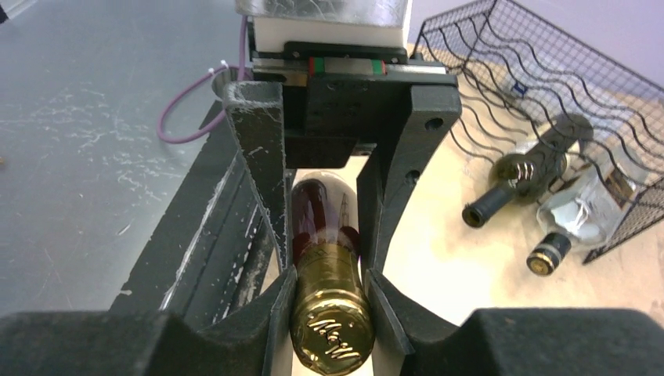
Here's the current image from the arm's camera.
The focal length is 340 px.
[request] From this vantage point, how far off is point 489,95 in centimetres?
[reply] 64.1
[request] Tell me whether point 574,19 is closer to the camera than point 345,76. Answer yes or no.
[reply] no
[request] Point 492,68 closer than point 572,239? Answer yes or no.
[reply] no
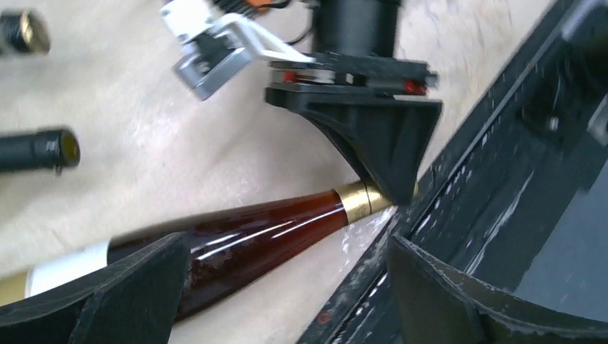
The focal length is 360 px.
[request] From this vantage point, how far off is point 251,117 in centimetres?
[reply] 33.2
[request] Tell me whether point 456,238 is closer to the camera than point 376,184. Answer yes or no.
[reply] no
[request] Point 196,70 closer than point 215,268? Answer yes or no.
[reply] yes
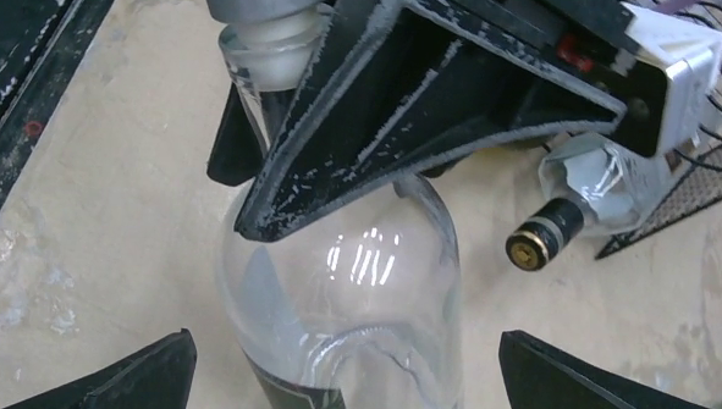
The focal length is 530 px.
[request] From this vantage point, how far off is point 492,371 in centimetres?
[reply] 35.4
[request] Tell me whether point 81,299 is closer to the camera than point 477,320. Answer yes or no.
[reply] yes
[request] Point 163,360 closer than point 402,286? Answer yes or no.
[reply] yes
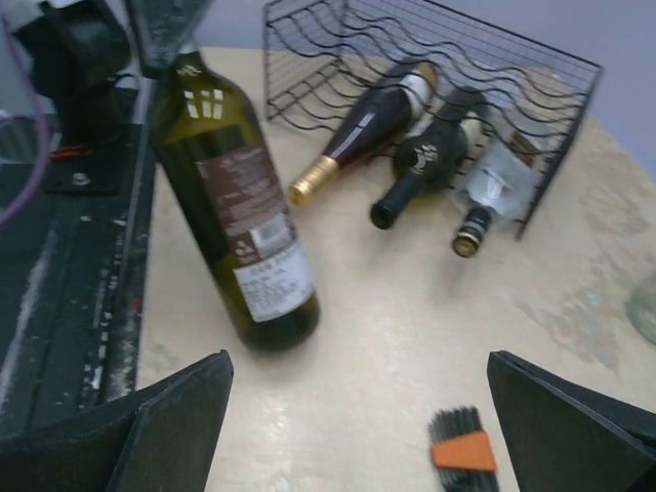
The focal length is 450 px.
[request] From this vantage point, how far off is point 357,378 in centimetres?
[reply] 38.3
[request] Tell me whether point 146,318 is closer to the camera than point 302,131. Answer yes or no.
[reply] yes
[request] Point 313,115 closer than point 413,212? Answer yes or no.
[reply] no
